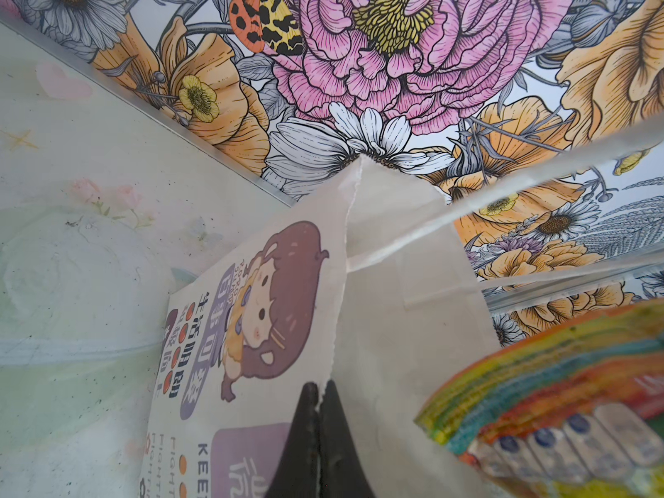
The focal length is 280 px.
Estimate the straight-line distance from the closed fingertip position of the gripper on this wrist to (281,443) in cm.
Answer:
2.4

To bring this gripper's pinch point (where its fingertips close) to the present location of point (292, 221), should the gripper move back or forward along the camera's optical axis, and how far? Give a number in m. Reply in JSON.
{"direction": "forward", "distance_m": 0.066}

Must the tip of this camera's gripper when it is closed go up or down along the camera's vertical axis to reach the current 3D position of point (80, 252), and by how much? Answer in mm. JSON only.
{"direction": "up", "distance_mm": 45}

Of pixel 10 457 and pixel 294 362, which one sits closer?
pixel 294 362

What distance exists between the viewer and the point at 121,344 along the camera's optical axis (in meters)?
0.26

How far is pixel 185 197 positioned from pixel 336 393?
0.36m

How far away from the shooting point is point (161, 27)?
1.078 ft

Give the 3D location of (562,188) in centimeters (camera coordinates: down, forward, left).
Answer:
(-10.0, 50.7, -40.3)

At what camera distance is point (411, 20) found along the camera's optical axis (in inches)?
12.67

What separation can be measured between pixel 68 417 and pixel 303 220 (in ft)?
0.83

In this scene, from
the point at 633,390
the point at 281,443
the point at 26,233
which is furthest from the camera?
the point at 26,233

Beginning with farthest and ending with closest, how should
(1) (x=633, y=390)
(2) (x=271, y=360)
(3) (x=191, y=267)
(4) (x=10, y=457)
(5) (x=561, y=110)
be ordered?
(5) (x=561, y=110), (3) (x=191, y=267), (4) (x=10, y=457), (2) (x=271, y=360), (1) (x=633, y=390)

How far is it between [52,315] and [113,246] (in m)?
0.08

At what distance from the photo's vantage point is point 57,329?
23.3 cm

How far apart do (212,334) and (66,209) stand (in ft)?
0.73

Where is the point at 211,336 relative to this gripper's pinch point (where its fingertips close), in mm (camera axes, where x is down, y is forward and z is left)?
(8, 94, 78)

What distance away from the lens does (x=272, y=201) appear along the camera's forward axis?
0.48 m

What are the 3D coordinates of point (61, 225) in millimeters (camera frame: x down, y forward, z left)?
(-21, 262, 267)

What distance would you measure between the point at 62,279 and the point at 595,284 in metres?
0.96

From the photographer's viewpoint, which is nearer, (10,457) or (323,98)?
(10,457)

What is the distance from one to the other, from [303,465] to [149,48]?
46.8cm

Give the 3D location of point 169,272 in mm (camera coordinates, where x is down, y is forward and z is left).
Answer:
(26, 316, 188)

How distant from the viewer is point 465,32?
0.33m

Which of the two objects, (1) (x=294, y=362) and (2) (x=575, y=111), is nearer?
(1) (x=294, y=362)

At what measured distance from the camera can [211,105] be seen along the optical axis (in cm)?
40.4

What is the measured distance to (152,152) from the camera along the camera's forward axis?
35.8cm

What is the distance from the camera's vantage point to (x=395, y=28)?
0.33 meters
